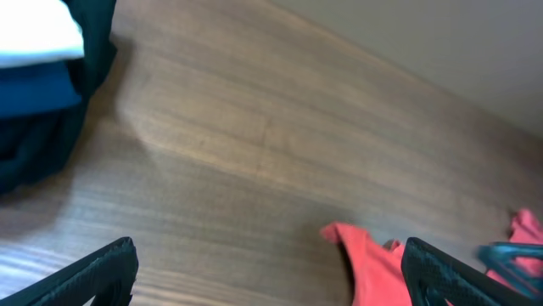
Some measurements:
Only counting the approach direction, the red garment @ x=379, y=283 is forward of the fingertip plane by 15.7 cm.
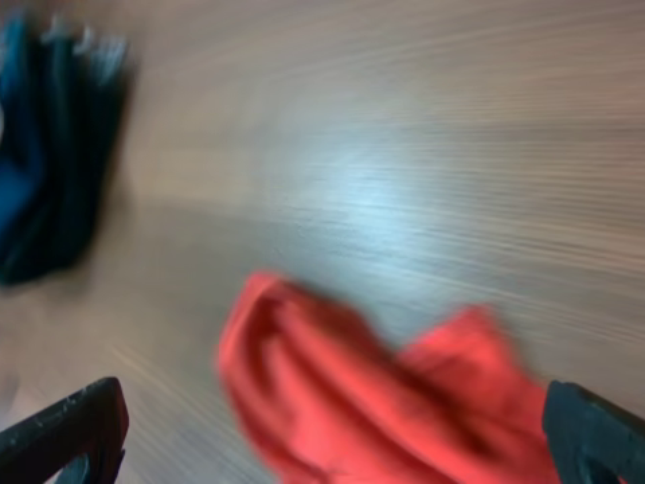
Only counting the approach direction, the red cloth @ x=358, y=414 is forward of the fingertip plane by 8.0 cm.
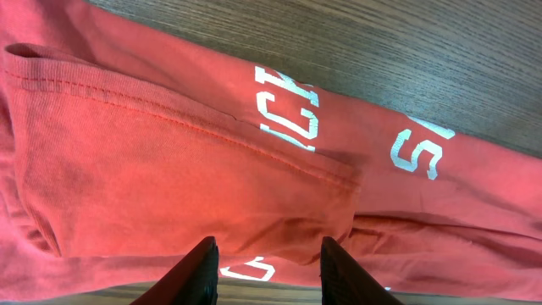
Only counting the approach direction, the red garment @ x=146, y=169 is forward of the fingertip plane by 7.0 cm.
